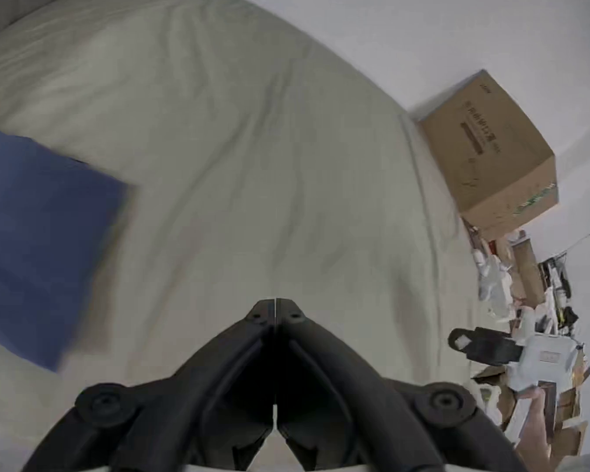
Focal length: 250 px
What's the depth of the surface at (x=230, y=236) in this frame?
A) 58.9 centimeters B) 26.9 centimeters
B
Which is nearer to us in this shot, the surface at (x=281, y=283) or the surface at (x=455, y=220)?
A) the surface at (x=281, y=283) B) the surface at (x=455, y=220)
A
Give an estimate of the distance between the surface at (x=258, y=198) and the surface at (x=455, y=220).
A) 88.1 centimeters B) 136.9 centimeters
A
